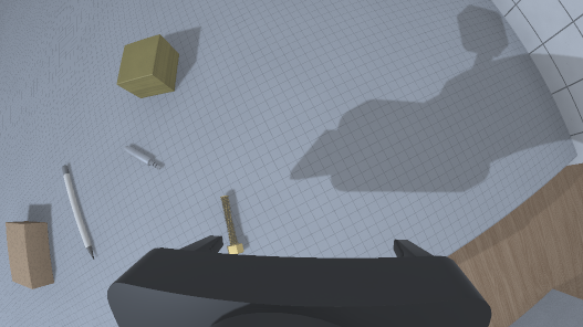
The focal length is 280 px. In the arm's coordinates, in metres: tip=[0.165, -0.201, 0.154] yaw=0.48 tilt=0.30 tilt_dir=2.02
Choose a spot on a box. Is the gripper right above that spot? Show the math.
Box: pixel (29, 253)
Spot straight below the gripper: (311, 230)
Gap right in the image: about -0.342 m
Gap up in the image: about -0.049 m
Image right, in the arm's axes = (cos(yaw), sin(yaw)) = (cos(0.48), sin(0.48)) = (0.887, 0.462)
Image up, in the arm's axes = (-sin(yaw), cos(yaw)) = (-0.462, 0.887)
Move = gap right * image right + gap up * image up = -0.342 * (0.887, 0.462) + (-0.049) * (-0.462, 0.887) = (-0.281, -0.201) m
New position = tip + move = (0.165, -0.201) + (-0.281, -0.201) = (-0.116, -0.402) m
Length of the move = sqrt((-0.281)^2 + (-0.201)^2) = 0.345 m
Lined up (within 0.02 m)? 0.345 >= 0.02, so no
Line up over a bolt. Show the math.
Bolt: pixel (230, 228)
Spot straight below the gripper: (311, 230)
Gap right in the image: about -0.067 m
Gap up in the image: about 0.001 m
Image right, in the arm's axes = (cos(yaw), sin(yaw)) = (cos(0.48), sin(0.48)) = (0.887, 0.462)
Image up, in the arm's axes = (-sin(yaw), cos(yaw)) = (-0.462, 0.887)
Move = gap right * image right + gap up * image up = -0.067 * (0.887, 0.462) + 0.001 * (-0.462, 0.887) = (-0.060, -0.030) m
New position = tip + move = (0.165, -0.201) + (-0.060, -0.030) = (0.105, -0.231) m
Length of the move = sqrt((-0.060)^2 + (-0.030)^2) = 0.067 m
Lined up before the move (within 0.02 m)? 0.067 >= 0.02, so no
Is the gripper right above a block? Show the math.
Block: pixel (148, 67)
Spot straight below the gripper: (311, 230)
Gap right in the image: about -0.142 m
Gap up in the image: about 0.136 m
Image right, in the arm's axes = (cos(yaw), sin(yaw)) = (cos(0.48), sin(0.48)) = (0.887, 0.462)
Image up, in the arm's axes = (-sin(yaw), cos(yaw)) = (-0.462, 0.887)
Move = gap right * image right + gap up * image up = -0.142 * (0.887, 0.462) + 0.136 * (-0.462, 0.887) = (-0.189, 0.055) m
New position = tip + move = (0.165, -0.201) + (-0.189, 0.055) = (-0.024, -0.146) m
Length of the move = sqrt((-0.189)^2 + 0.055^2) = 0.197 m
Lined up (within 0.02 m)? 0.197 >= 0.02, so no
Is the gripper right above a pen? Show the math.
Pen: pixel (76, 210)
Spot straight below the gripper: (311, 230)
Gap right in the image: about -0.265 m
Gap up in the image: about 0.007 m
Image right, in the arm's axes = (cos(yaw), sin(yaw)) = (cos(0.48), sin(0.48)) = (0.887, 0.462)
Image up, in the arm's axes = (-sin(yaw), cos(yaw)) = (-0.462, 0.887)
Move = gap right * image right + gap up * image up = -0.265 * (0.887, 0.462) + 0.007 * (-0.462, 0.887) = (-0.238, -0.116) m
New position = tip + move = (0.165, -0.201) + (-0.238, -0.116) = (-0.073, -0.317) m
Length of the move = sqrt((-0.238)^2 + (-0.116)^2) = 0.265 m
Lined up (within 0.02 m)? 0.265 >= 0.02, so no
